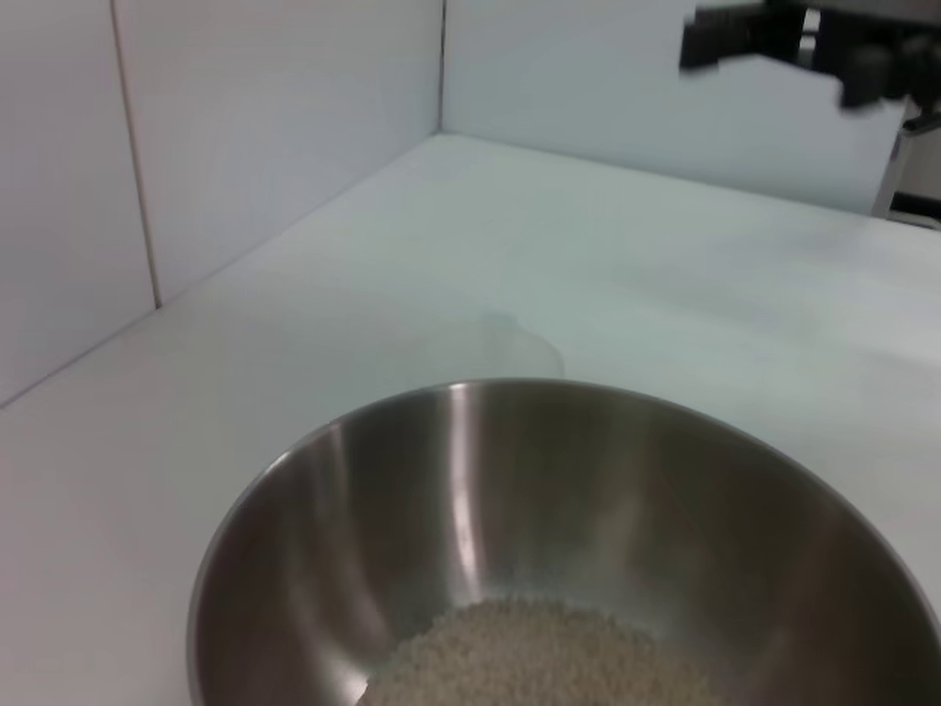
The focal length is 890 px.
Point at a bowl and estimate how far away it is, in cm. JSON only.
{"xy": [369, 502], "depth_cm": 34.4}
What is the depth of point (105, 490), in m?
0.428
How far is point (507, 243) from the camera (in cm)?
67.5
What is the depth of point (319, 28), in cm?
63.5
